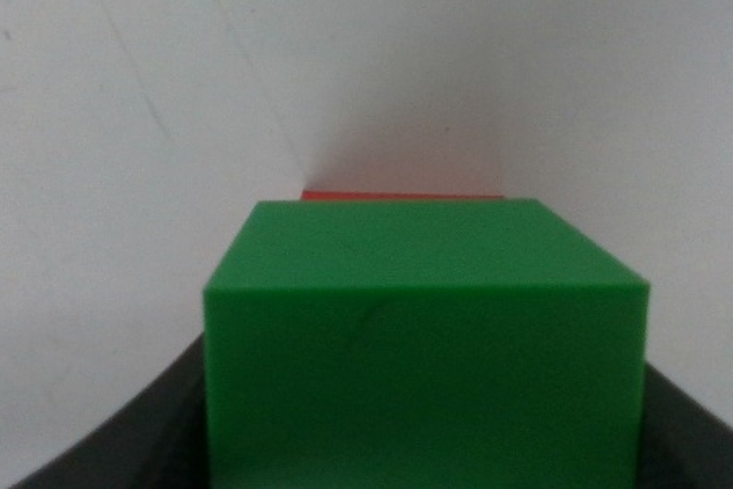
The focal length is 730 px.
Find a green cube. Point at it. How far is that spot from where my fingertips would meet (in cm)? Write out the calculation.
Where the fingertips would meet: pixel (397, 398), depth ≈ 11.9 cm
Green cube: pixel (425, 325), depth ≈ 8.8 cm
Forward = object depth - fingertip depth = 8.8 - 11.9 = -3.1 cm
Right of the fingertips ≈ 0.1 cm
Down from the fingertips ≈ -1.7 cm
Straight-line distance = sqrt(forward^2 + right^2 + down^2) = sqrt((-3.1)^2 + 0.1^2 + (-1.7)^2) = 3.5 cm
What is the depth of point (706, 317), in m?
0.182
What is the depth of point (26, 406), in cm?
17.9
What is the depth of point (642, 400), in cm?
9.2
